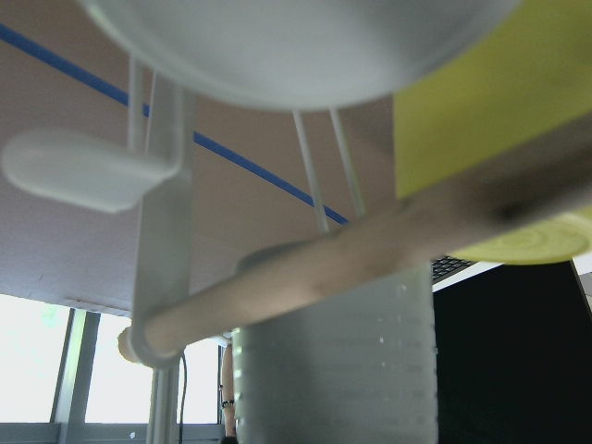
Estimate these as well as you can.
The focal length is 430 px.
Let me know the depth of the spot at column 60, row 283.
The depth is 51.3 centimetres.

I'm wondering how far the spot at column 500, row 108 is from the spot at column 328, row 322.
They're about 6.5 centimetres apart.

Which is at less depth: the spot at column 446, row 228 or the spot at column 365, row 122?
The spot at column 446, row 228 is closer.

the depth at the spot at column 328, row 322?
Somewhere near 10.5 centimetres.

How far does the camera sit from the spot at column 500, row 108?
The spot at column 500, row 108 sits about 10.0 centimetres away.

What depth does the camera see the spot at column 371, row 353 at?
About 10.5 centimetres.

